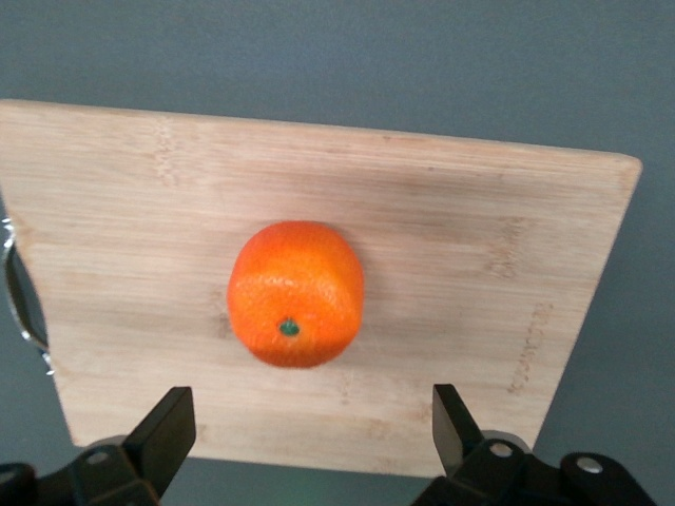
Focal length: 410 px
Checking the spot at (130, 56) against the spot at (223, 317), the one with less depth is the spot at (130, 56).
The spot at (500, 385) is at a depth of 26.0 cm.
The range from the camera to the orange located at (295, 294) is 17.7 cm.
